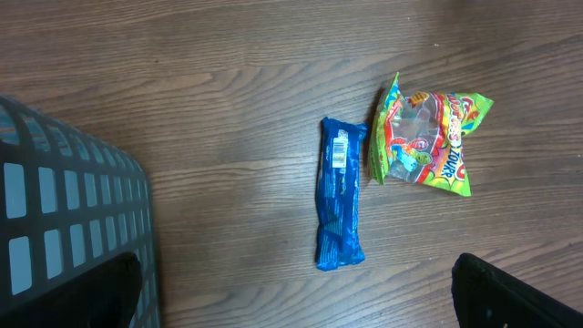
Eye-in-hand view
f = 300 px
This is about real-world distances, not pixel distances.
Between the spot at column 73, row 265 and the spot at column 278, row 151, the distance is 25 cm.
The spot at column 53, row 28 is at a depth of 38 cm.
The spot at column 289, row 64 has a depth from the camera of 39 cm.
